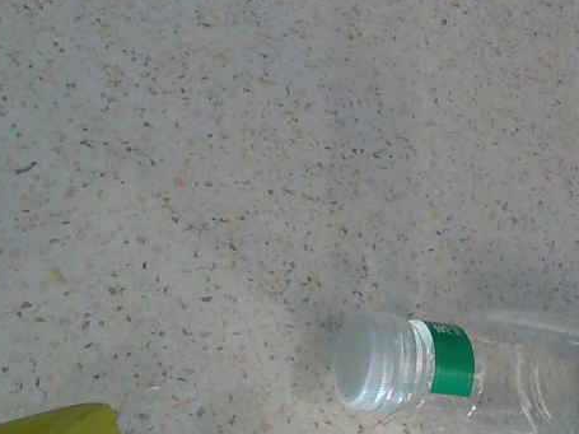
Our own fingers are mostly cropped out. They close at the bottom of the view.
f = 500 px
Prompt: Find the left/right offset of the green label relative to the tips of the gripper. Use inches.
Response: 1.4 inches right, approximately.

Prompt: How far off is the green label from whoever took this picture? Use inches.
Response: Looks like 7.9 inches.

